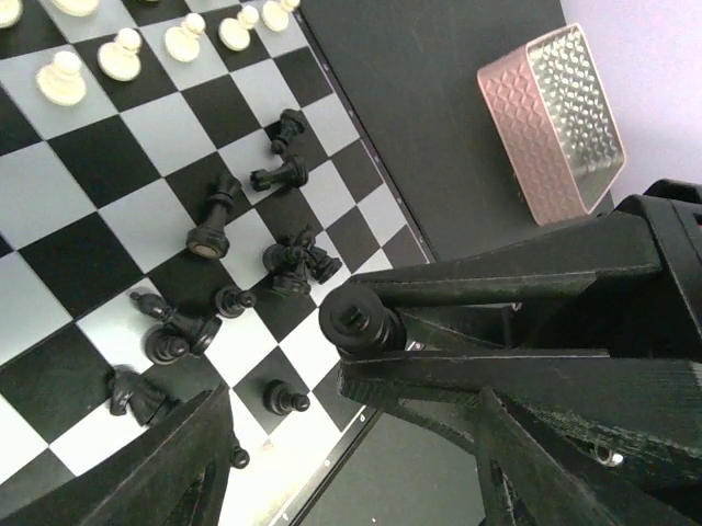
Looking through the camera, the surface at x=287, y=390 is about 209 mm away.
The surface at x=475, y=317 is at a depth of 141 mm.
Comparing the surface at x=514, y=353 and the surface at x=421, y=54, the more distant object is the surface at x=421, y=54.
